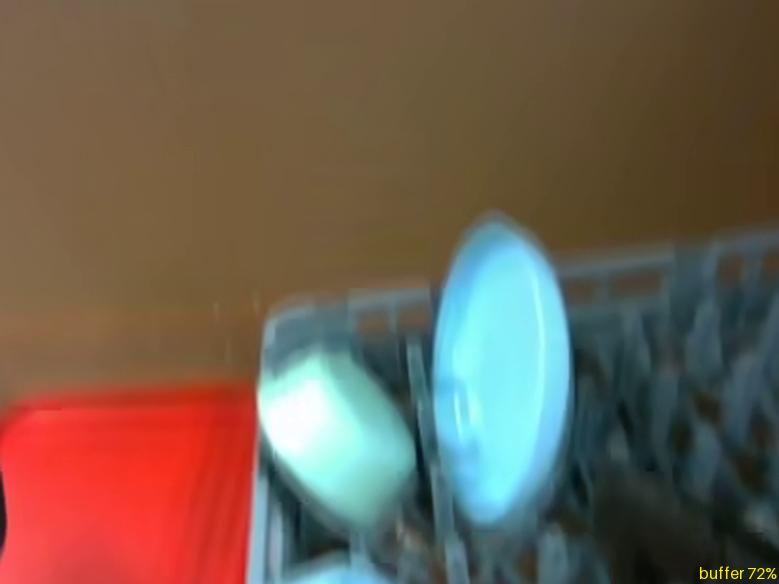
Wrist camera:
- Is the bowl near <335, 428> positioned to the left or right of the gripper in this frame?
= right
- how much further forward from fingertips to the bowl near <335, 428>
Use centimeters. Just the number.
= 22.7
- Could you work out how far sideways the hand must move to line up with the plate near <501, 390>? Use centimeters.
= right by 13.4
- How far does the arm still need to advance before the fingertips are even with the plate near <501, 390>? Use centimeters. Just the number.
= 27.3
